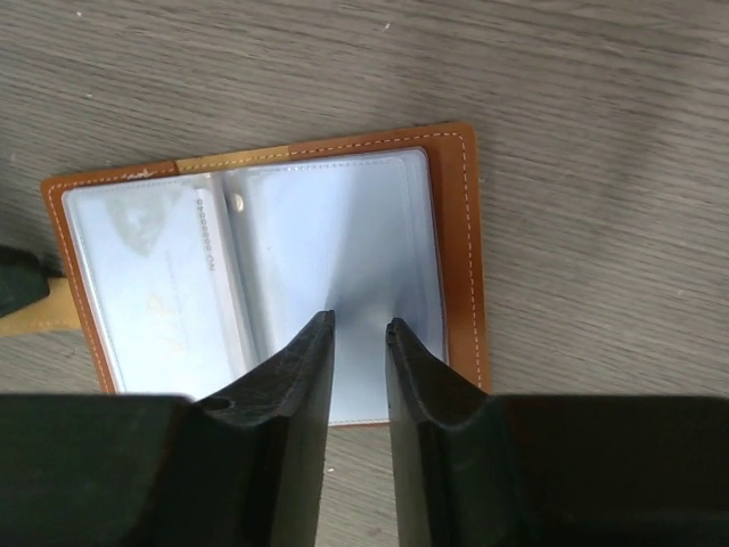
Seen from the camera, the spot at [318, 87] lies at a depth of 14.0 cm.
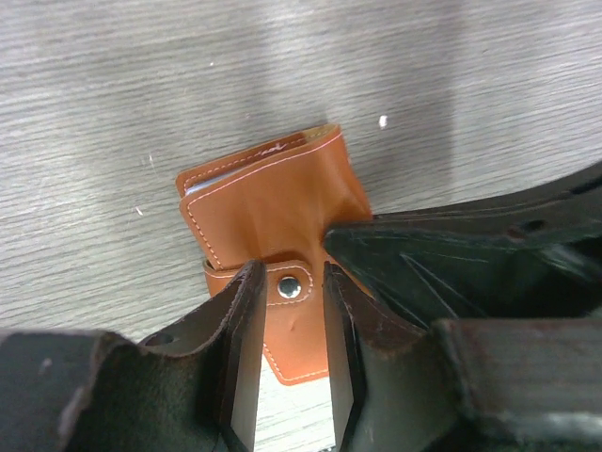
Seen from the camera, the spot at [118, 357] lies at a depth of 3.5 cm.
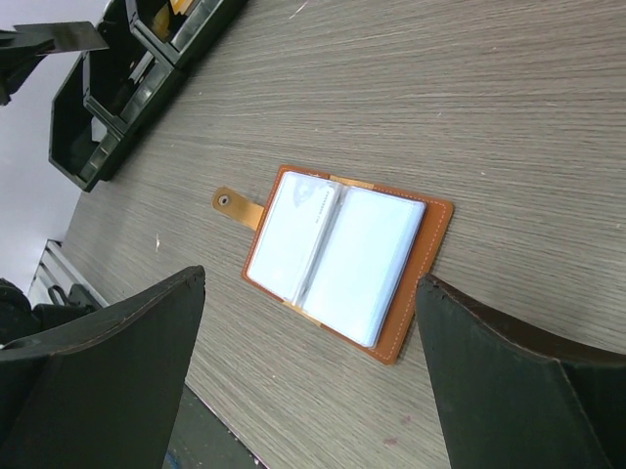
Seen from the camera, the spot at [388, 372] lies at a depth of 22.7 cm.
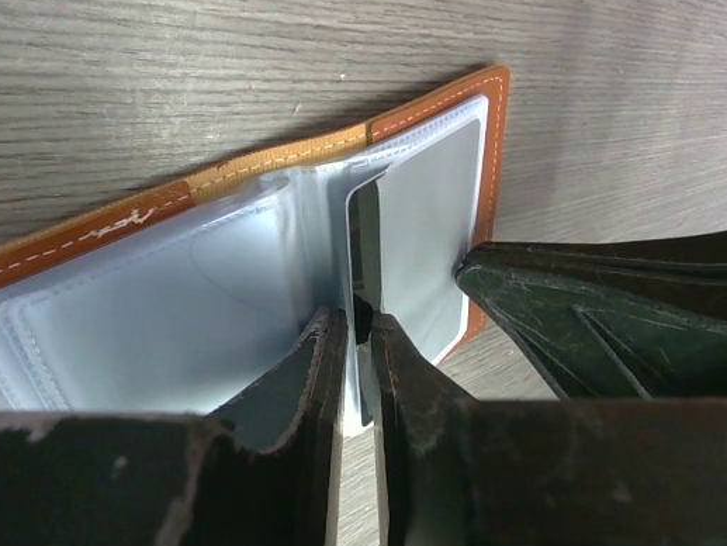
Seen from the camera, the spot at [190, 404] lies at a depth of 13.0 cm.
